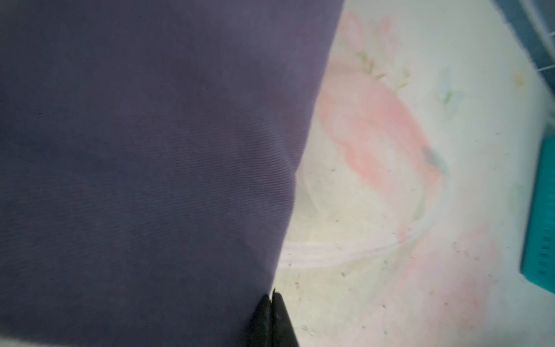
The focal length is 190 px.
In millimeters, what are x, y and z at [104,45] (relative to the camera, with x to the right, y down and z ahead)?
(-80, -62, 93)

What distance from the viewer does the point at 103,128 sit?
95 millimetres

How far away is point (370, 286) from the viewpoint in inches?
6.74

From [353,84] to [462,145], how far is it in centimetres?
15.7

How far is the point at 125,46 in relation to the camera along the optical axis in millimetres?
95

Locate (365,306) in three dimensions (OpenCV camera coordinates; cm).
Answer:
(8.2, 10.3, 17.1)

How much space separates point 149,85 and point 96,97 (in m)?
0.02

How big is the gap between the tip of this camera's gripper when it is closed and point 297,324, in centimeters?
7.2

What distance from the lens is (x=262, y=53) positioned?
118 millimetres

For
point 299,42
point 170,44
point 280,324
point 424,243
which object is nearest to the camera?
point 280,324

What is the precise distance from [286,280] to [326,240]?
0.04 metres

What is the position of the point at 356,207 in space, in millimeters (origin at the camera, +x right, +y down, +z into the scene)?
(69, 19, 158)

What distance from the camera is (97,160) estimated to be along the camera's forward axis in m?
0.09

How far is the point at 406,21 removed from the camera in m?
0.16

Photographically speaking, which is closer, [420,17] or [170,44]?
[170,44]

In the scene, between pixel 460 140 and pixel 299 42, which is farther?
pixel 460 140

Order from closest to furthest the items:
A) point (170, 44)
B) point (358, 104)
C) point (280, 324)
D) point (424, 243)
1. point (280, 324)
2. point (170, 44)
3. point (358, 104)
4. point (424, 243)

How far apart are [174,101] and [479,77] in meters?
0.31

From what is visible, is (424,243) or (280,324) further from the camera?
(424,243)

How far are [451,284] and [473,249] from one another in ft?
0.17

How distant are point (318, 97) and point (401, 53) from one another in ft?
0.31

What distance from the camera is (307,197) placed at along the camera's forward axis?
140 millimetres

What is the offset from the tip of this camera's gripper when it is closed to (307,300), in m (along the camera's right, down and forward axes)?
(0.026, 0.033, 0.051)

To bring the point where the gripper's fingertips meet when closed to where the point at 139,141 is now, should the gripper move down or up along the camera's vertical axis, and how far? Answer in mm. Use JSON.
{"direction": "up", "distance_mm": 70}

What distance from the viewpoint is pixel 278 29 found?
12.1 centimetres

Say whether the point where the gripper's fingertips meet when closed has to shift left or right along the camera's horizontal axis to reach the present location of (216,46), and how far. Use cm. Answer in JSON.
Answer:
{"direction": "left", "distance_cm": 3.1}

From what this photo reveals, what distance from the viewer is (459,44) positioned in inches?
7.64
